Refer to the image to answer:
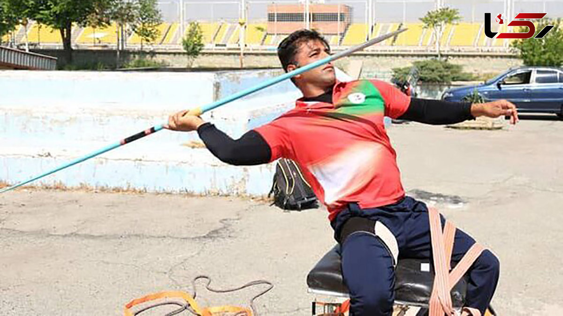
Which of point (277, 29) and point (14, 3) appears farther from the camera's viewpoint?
point (277, 29)

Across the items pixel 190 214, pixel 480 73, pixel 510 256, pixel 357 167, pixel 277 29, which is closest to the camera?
pixel 357 167

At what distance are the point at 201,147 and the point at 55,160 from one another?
1827mm

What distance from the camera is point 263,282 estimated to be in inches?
216

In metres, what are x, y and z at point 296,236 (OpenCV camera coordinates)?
(0.14, 0.72, 6.86)

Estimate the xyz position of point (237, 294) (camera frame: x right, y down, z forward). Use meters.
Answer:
(-0.31, 0.97, 5.25)

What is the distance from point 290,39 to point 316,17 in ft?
237

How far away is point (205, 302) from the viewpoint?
16.8 ft

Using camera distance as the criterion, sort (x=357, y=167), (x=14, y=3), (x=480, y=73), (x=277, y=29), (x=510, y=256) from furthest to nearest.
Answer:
(x=277, y=29)
(x=14, y=3)
(x=480, y=73)
(x=510, y=256)
(x=357, y=167)

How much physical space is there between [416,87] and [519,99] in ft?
16.9

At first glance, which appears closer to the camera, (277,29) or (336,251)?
(336,251)

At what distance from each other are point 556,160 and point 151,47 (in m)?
56.7

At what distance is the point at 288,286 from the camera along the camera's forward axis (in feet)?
17.8

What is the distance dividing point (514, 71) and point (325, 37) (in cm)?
1787

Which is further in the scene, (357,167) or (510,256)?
(510,256)

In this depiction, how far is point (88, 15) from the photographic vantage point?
61.4 meters

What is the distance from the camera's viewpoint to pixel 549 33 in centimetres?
3453

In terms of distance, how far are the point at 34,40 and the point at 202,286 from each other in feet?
243

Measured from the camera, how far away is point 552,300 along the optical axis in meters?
5.09

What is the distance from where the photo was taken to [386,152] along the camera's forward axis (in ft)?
11.4

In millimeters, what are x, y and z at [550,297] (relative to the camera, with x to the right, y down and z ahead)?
(1871, 972, 5148)

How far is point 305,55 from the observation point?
3627 mm

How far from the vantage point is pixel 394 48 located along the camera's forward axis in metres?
55.9
